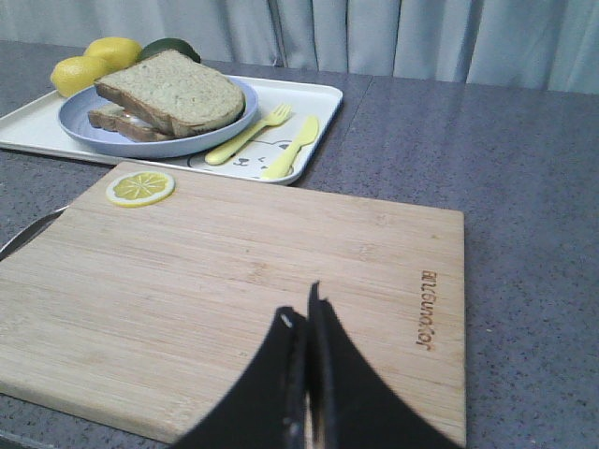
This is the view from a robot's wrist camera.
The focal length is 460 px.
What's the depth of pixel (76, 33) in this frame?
83.2 centimetres
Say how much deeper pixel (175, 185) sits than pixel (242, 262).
8.4 centimetres
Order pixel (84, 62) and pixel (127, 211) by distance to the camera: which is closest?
Pixel (127, 211)
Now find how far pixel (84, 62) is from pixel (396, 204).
45.5 centimetres
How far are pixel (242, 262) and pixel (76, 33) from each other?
70.6 centimetres
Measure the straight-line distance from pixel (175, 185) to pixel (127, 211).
5.1 centimetres
